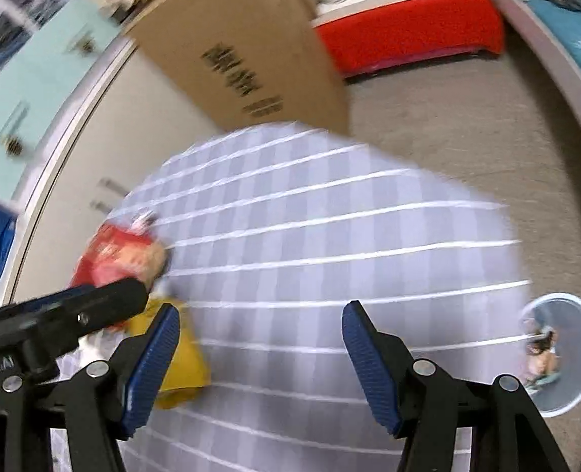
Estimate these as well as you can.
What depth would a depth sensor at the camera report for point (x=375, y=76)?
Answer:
That's 129.1 cm.
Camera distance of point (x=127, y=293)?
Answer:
12.5 cm, roughly.
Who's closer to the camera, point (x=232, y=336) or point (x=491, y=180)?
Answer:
Point (x=232, y=336) is nearer.
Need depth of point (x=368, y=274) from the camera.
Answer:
It's roughly 21.0 cm from the lens.
